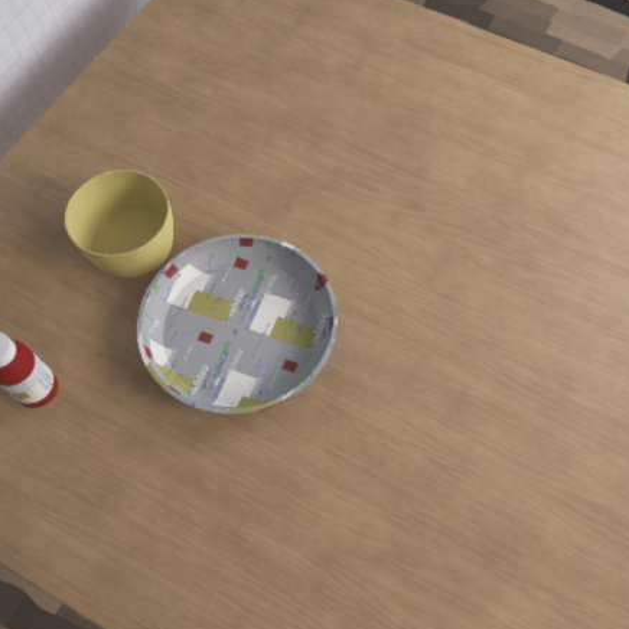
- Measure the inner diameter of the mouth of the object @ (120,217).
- 10.7 cm.
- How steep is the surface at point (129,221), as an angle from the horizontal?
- 0 degrees.
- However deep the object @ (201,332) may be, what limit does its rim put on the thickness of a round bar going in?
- 19.7 cm.
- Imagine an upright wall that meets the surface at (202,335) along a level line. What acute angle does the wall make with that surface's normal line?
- 0 degrees.
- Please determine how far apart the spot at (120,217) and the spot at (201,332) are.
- 18.2 cm.
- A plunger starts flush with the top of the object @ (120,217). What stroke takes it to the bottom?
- 5.7 cm.
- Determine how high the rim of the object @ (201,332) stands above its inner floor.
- 2.3 cm.
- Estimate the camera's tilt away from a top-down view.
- 27 degrees.
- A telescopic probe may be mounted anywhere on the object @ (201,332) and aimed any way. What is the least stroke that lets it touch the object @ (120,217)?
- 1.5 cm.
